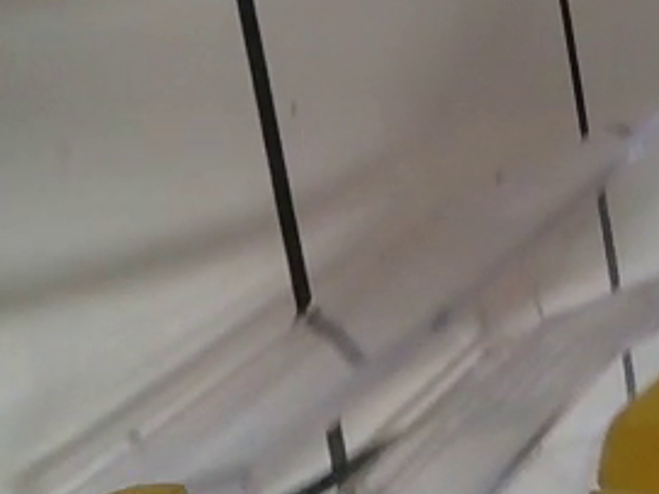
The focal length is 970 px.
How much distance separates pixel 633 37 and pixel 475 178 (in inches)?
3.18

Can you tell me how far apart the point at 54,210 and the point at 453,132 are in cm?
9.2

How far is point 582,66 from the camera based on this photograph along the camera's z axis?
0.781ft

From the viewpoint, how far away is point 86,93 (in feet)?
0.48

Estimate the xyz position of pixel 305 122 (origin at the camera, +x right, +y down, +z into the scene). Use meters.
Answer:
(-0.004, -0.023, 0.176)

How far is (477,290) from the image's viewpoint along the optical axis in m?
0.21

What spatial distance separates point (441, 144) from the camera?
20.1cm

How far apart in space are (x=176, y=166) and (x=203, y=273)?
0.02 metres

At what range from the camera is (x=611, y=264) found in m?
0.24

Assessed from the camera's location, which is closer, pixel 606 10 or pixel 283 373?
pixel 283 373

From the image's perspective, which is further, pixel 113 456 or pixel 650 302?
pixel 650 302

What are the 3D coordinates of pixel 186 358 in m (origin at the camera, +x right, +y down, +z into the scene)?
(-0.023, 0.018, 0.159)

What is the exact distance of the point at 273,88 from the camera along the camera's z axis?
6.74 inches

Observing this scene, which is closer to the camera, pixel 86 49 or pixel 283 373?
pixel 86 49

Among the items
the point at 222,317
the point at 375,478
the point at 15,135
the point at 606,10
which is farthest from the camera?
the point at 606,10

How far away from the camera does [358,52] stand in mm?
186

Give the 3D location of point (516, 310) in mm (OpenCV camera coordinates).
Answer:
(43, 14, 218)

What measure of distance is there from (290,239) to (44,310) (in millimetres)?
48

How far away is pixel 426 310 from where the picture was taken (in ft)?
0.65

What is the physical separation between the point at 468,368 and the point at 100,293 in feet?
0.29

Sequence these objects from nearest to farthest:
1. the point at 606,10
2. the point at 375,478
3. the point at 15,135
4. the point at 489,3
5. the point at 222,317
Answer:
1. the point at 15,135
2. the point at 222,317
3. the point at 375,478
4. the point at 489,3
5. the point at 606,10

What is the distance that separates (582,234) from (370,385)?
0.08 m

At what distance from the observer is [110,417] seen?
0.15 meters
